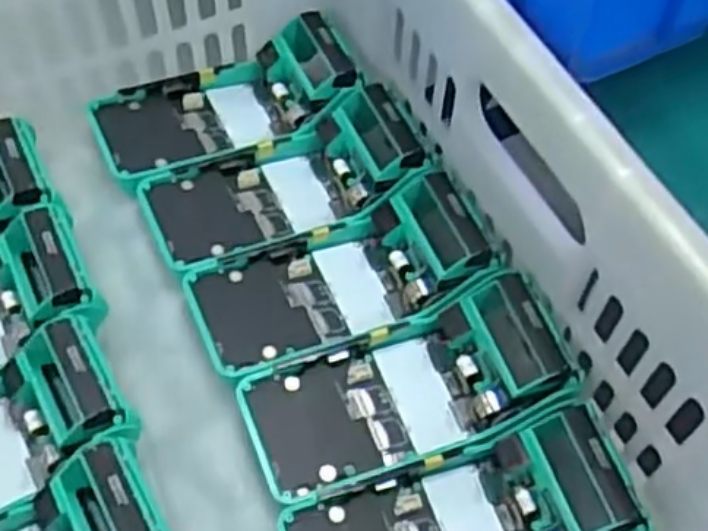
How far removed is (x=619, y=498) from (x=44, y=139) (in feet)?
1.317

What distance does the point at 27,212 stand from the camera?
506 mm

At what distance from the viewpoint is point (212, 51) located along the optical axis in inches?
23.34

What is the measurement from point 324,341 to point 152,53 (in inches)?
8.76

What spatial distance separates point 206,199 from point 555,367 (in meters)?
0.232

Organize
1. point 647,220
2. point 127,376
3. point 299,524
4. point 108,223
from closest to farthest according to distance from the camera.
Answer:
point 647,220 → point 299,524 → point 127,376 → point 108,223

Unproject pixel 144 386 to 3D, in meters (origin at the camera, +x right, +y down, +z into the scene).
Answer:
(-0.118, 0.068, 0.495)

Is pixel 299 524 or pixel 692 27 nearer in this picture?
pixel 299 524

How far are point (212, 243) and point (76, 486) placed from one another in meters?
0.160

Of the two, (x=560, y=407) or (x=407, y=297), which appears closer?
(x=560, y=407)

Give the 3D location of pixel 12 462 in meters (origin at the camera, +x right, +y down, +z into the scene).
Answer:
(-0.185, 0.107, 0.476)

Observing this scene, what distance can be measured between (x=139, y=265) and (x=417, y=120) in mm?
191

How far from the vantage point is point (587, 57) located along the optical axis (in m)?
0.479

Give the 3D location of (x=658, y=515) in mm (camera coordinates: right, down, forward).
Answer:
(156, 128, 453)

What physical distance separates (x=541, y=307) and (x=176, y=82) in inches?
11.35

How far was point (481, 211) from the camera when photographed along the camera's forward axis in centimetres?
51.1

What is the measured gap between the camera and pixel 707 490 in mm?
402

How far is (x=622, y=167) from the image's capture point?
1.254ft

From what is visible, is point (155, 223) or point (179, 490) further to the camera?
point (155, 223)

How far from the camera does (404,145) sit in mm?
542

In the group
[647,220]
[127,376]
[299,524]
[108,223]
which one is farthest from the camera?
[108,223]

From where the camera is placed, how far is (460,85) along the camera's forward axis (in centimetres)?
48.4

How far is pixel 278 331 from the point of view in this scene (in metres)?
0.493
